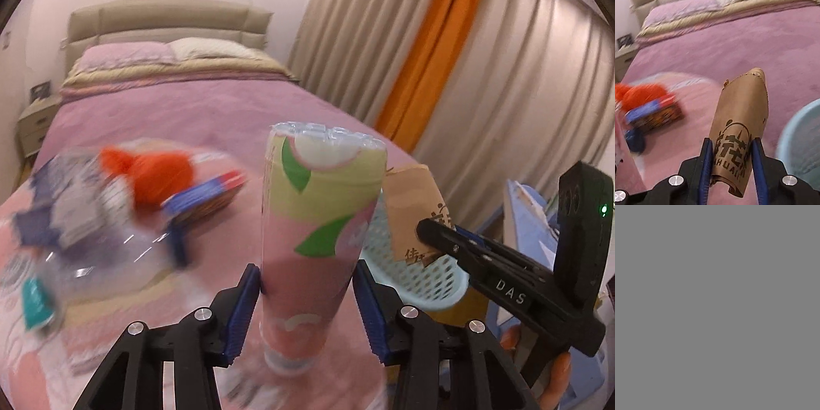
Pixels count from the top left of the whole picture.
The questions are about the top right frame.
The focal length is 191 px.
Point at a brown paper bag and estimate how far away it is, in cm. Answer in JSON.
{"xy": [740, 127], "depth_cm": 11.9}
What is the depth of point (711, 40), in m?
1.19
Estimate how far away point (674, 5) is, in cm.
157.9
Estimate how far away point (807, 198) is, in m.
0.07
